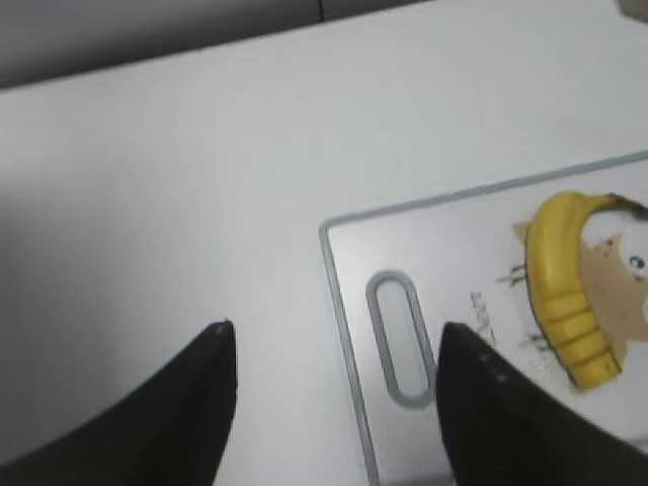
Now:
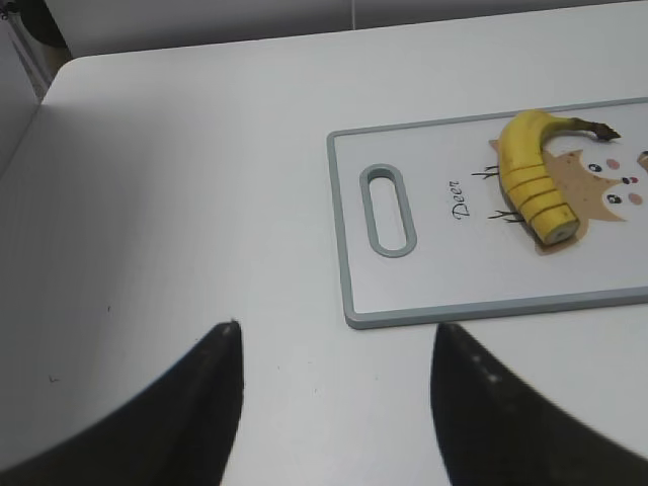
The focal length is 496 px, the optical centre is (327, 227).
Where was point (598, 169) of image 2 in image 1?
[641, 264]
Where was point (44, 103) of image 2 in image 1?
out of view
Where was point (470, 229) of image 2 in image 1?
hidden
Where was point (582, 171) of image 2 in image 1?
[622, 269]
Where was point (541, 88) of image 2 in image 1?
[574, 121]
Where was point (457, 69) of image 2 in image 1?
[468, 91]
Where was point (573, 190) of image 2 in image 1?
[611, 299]
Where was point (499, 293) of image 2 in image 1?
hidden
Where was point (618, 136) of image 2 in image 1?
out of view
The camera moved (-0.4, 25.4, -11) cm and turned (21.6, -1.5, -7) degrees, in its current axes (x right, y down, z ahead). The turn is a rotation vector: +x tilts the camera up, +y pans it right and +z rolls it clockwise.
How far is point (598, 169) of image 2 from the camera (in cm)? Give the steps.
In image 1: (641, 264)
Lens distortion: small
With the camera's turn undone = (641, 264) rotated by (-21.6, 1.5, 7) degrees = (681, 517)
Shift in y = 517 - 169 = 348 px
Pixels from centre = 517 - 227 = 290 px
Depth = (focal length * move down - pixels from centre * move ahead) / shift = (496 * 25.4 - 290 * (-11)) / 348 = (12598.4 - (-3190)) / 348 = 15788.4 / 348 = 45.4 cm
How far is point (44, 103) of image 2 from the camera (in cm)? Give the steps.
In image 1: out of view, so can't triangulate
Depth by eye ≈ 60.6 cm
